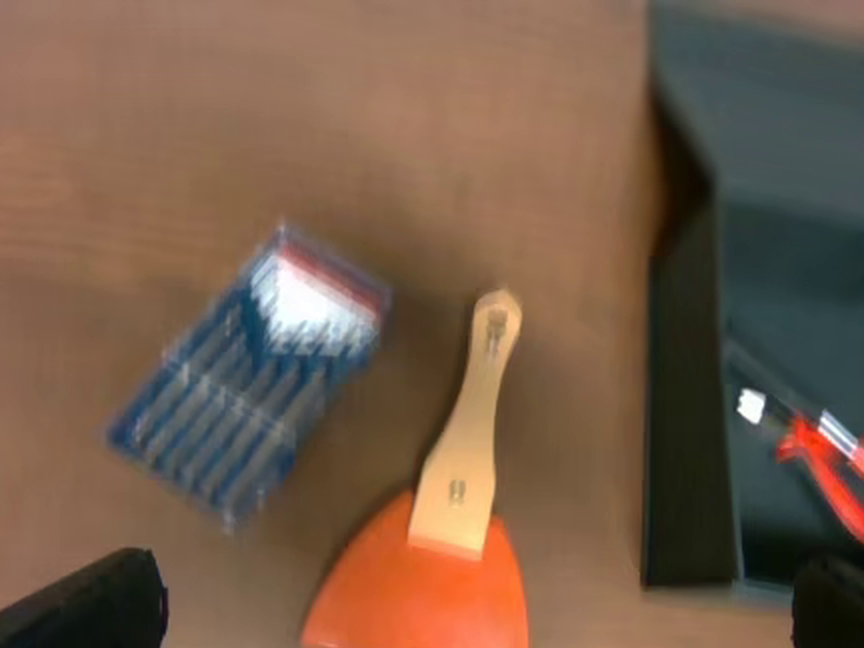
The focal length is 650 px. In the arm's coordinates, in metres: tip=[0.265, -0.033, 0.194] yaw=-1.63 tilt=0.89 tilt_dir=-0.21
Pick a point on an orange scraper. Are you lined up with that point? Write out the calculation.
Orange scraper: at (417, 617)
Going straight down, the gripper lands at: (389, 627)
Error right in the picture: about 0.012 m
Error up in the picture: about 0.005 m
Picture right, in the arm's axes = (cos(yaw), sin(yaw)) = (cos(-1.63), sin(-1.63)) = (-0.059, -0.998)
Picture up, in the arm's axes = (-sin(yaw), cos(yaw)) = (0.998, -0.059)
Move = error right * picture right + error up * picture up = 0.012 * (-0.059, -0.998) + 0.005 * (0.998, -0.059) = (0.004, -0.012) m
Target = tip + move = (0.265, -0.033) + (0.004, -0.012) = (0.269, -0.045) m
Distance to move = sqrt(0.004^2 + (-0.012)^2) = 0.013 m
Lined up (within 0.02 m)? 0.013 < 0.02, so yes
